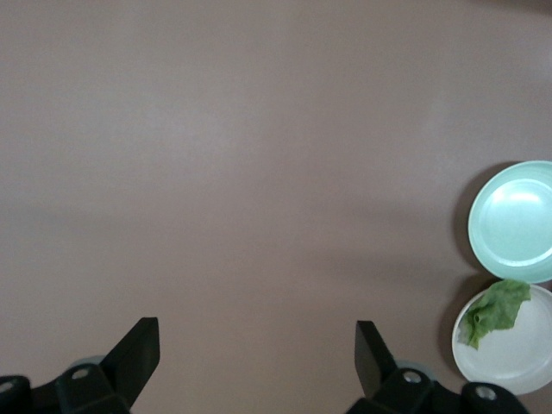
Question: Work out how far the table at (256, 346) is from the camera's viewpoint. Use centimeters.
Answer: 58.9

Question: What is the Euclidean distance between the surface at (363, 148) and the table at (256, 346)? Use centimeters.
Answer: 38.6

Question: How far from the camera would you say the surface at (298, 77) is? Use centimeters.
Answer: 53.2

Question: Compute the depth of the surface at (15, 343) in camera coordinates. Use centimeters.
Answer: 60.1

